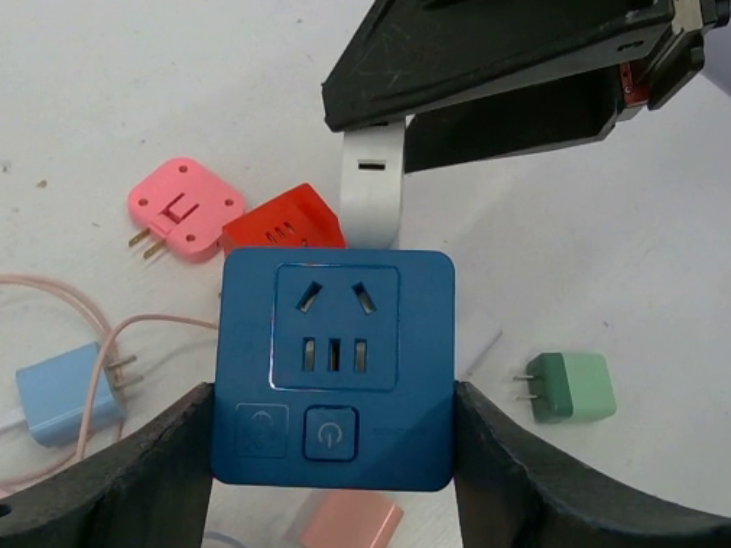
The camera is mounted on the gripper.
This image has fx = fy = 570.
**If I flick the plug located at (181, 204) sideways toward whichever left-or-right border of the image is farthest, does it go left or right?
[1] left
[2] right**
2

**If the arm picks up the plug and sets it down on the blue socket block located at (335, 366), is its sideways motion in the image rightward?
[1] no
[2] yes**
2

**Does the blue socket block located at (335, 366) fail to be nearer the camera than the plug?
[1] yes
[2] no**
2

